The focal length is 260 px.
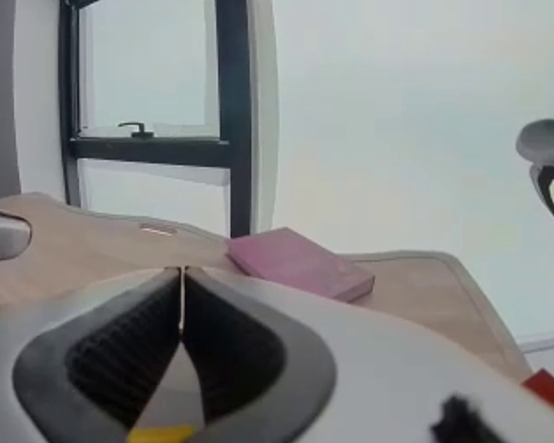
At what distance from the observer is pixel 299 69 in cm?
83.8

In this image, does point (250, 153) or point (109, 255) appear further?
point (250, 153)

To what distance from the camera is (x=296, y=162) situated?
962mm

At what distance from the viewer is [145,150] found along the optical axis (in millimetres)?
967

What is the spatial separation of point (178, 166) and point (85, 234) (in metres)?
0.493

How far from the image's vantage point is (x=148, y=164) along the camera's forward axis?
1014mm

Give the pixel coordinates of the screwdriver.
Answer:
[159,438]

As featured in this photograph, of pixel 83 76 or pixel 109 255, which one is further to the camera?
pixel 83 76

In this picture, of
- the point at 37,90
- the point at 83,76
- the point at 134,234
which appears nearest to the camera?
the point at 134,234

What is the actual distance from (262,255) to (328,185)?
1.746ft

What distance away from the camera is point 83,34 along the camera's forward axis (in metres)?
0.815

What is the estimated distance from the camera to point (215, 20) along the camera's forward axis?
776 millimetres

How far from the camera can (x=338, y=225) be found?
40.46 inches

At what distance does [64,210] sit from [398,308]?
0.894 meters

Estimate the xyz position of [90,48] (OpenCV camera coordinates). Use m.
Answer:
(-0.850, -0.796, 0.850)

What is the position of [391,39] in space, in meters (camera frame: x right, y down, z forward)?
(0.423, -0.556, 0.770)

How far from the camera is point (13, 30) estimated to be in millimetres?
527

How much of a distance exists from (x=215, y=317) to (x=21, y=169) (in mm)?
1266
